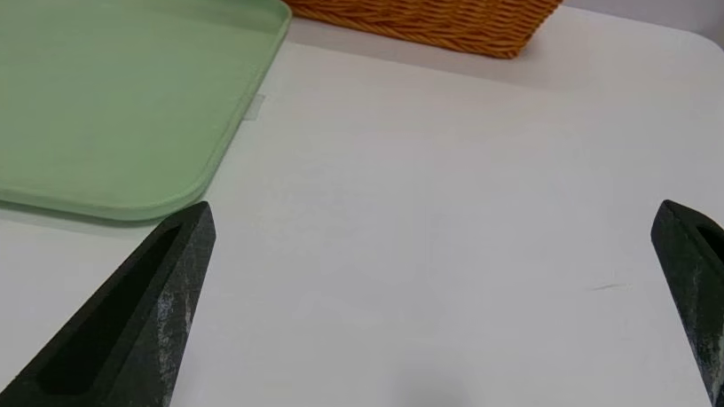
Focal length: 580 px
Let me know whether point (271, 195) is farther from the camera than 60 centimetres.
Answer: no
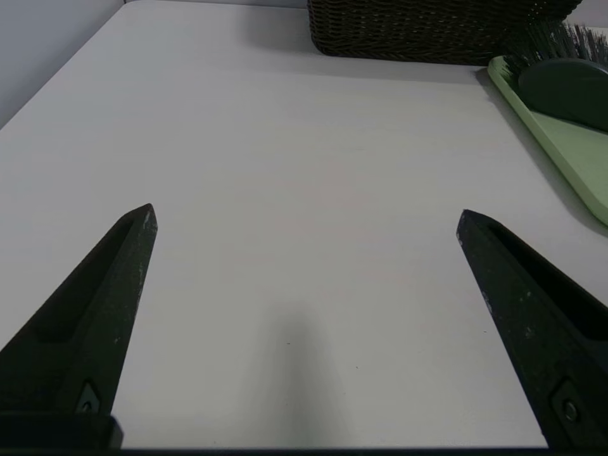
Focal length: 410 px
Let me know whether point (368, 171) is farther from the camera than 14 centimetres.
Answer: yes
